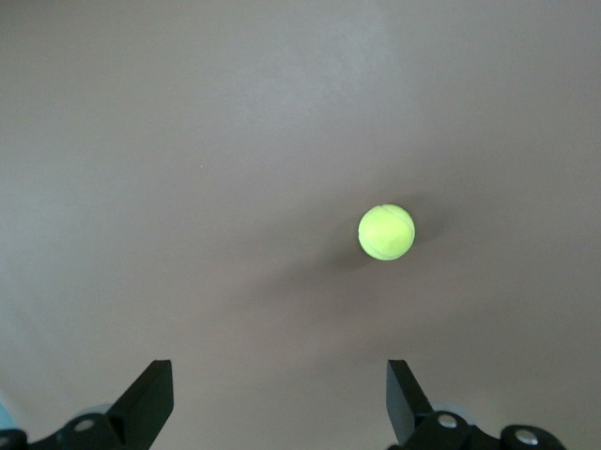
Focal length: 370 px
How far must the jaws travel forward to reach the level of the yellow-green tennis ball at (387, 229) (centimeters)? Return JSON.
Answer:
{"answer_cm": 25.0}
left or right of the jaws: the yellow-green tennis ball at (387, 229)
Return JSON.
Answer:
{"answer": "right"}
